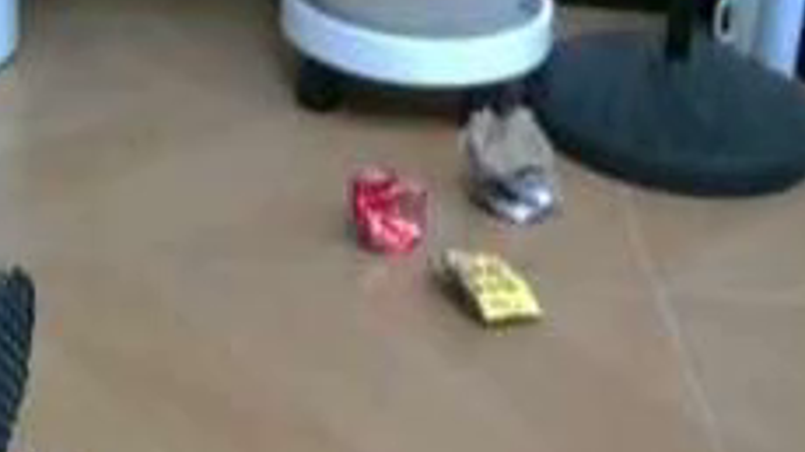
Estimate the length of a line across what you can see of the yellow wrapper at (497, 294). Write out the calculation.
Real span ≈ 10.8 cm
Endpoints: (451, 248), (523, 320)
Span in the image = √((523 − 451)² + (320 − 248)²) = 102 px
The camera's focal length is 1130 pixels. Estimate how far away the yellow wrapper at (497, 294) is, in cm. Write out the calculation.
Distance = focal length × real span / span in the image = 1130 × 10.8 / 102 = 119.6 cm
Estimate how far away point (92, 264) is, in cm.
121.9
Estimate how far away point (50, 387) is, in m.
1.048
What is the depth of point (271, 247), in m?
1.275
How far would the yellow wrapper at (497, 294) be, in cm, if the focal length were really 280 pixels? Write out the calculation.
Distance = focal length × real span / span in the image = 280 × 10.8 / 102 = 29.6 cm
